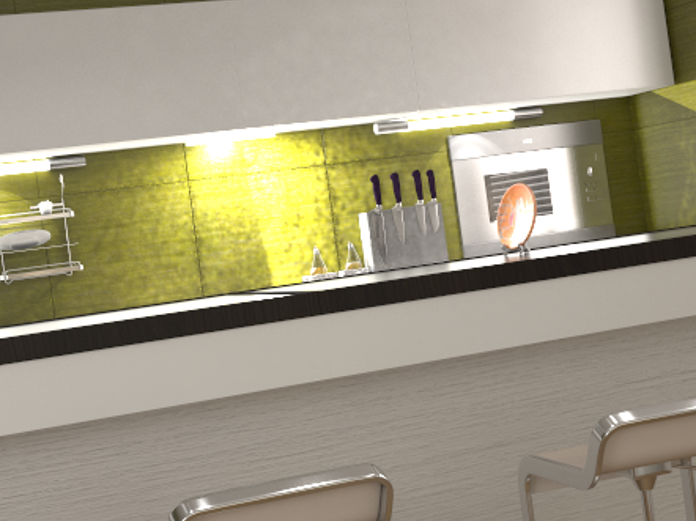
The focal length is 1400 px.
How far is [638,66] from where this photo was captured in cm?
517

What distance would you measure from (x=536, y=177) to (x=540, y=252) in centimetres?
166

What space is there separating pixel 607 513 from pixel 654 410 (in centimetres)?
100

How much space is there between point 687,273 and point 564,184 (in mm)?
1983

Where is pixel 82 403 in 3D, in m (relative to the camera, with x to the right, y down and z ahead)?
(-0.55, 0.30, 2.88)

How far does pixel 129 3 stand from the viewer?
479 cm

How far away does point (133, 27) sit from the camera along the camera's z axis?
14.6 feet

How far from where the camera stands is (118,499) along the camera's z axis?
10.2ft

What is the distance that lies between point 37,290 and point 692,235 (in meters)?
2.24

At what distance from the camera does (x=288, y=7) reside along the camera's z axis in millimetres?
4657

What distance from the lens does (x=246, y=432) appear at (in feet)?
10.6

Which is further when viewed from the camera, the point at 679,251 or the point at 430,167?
the point at 430,167

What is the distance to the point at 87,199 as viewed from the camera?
4.72 metres

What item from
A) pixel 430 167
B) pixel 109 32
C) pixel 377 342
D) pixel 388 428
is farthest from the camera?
pixel 430 167

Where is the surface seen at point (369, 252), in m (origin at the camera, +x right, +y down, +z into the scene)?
(0.07, -0.03, 4.97)

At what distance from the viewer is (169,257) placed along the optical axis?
4.82 meters

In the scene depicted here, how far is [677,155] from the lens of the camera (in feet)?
17.4

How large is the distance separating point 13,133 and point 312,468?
165cm

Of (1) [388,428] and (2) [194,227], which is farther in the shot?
(2) [194,227]

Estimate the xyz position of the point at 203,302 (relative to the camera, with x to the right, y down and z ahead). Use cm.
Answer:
(-35, 10, 336)

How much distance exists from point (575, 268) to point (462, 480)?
1.93ft

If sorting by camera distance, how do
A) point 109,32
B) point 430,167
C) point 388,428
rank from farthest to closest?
point 430,167, point 109,32, point 388,428

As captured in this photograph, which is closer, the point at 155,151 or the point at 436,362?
the point at 436,362
